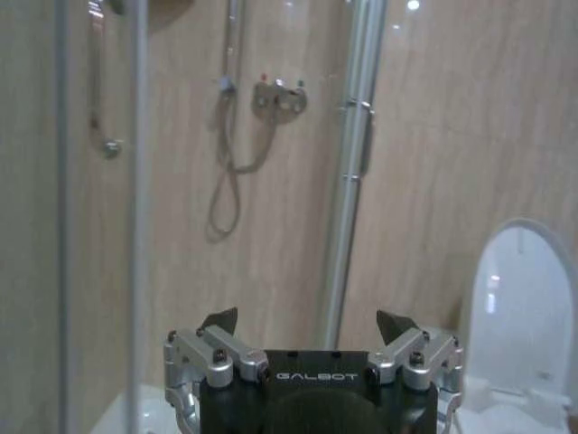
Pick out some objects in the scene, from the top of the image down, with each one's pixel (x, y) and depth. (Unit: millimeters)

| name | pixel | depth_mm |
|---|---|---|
| glass shower door | [366, 37] | 794 |
| metal shower hose | [225, 157] | 1169 |
| white toilet | [517, 334] | 967 |

